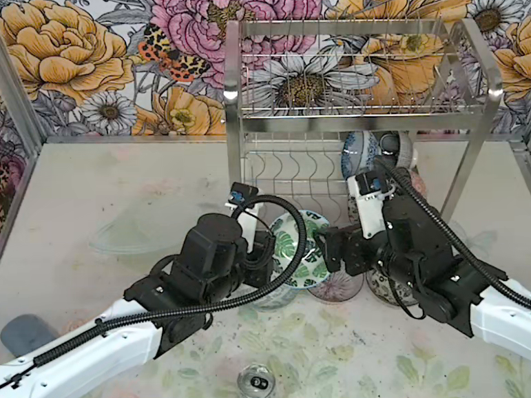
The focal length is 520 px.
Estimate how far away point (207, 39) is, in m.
1.060
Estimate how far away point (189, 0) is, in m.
1.000
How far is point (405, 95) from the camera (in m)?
1.176
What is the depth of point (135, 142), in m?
1.251
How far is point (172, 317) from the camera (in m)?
0.579
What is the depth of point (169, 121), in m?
1.229
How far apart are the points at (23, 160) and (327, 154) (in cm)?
70.1
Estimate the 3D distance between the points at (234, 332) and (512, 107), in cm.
82.8
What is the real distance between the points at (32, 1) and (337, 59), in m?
0.610
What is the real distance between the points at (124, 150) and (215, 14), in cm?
39.5
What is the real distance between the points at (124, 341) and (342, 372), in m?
0.474
